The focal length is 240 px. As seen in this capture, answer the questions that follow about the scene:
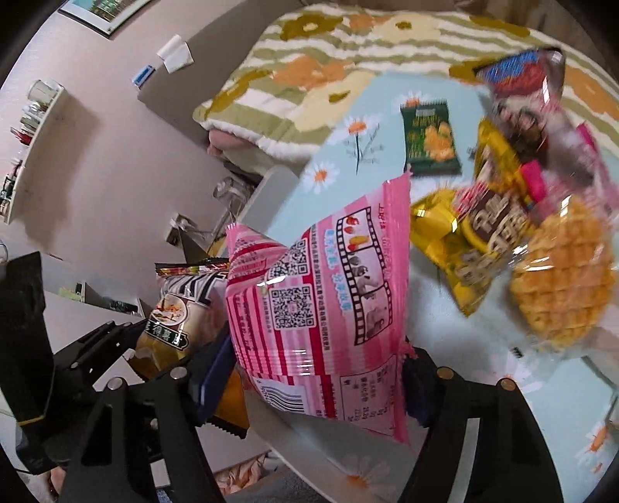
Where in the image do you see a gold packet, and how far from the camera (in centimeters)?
(437, 232), 10.7 centimeters

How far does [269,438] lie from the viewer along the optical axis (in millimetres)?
144

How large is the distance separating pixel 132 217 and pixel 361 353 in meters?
1.409

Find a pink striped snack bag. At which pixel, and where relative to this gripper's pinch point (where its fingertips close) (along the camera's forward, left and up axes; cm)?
[321, 302], offset (-5.1, -0.3, 2.3)

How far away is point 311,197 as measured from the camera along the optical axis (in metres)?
0.215

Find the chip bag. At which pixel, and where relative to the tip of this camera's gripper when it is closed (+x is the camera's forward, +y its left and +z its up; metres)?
(174, 321), offset (-0.004, 0.084, 0.000)

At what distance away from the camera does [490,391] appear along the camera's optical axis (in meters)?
0.056

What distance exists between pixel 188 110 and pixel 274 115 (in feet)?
2.069

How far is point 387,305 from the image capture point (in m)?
0.080

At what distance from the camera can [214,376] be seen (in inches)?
2.98

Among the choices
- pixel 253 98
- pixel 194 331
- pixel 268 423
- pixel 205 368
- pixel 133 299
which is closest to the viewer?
pixel 205 368

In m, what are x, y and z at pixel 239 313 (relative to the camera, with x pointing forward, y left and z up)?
(0.086, 0.027, -0.020)

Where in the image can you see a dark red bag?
(518, 70)

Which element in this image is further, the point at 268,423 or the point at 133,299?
the point at 133,299

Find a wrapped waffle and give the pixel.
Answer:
(561, 279)

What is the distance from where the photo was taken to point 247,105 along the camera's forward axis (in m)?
0.597

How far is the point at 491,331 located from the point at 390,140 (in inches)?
7.06

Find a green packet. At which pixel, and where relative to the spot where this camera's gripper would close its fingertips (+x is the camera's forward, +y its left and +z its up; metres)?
(430, 139), offset (0.035, -0.102, 0.142)

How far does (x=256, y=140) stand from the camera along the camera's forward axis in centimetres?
61.9

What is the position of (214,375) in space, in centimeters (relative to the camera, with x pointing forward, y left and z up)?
(7.6, 3.6, -4.2)

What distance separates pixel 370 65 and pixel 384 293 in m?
0.771

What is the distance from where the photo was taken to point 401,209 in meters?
0.081

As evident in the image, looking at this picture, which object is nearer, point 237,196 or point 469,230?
point 469,230
